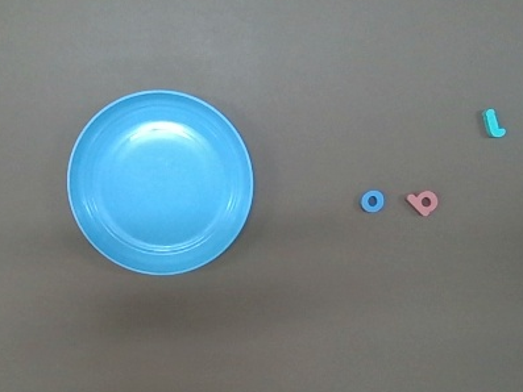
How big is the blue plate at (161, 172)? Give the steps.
Real span ≈ 19.6 cm
Edge pixels: (67, 182), (252, 182)
Span in pixels = 252 - 67 = 185 px
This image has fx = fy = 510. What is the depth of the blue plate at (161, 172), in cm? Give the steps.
Distance = focal length × real span / span in pixels = 510 × 19.6 / 185 = 54.0 cm
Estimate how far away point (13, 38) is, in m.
0.535
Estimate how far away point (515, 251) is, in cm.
57.8
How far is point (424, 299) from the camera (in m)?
0.590
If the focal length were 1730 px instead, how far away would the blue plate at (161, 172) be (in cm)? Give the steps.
Distance = focal length × real span / span in pixels = 1730 × 19.6 / 185 = 183.3 cm
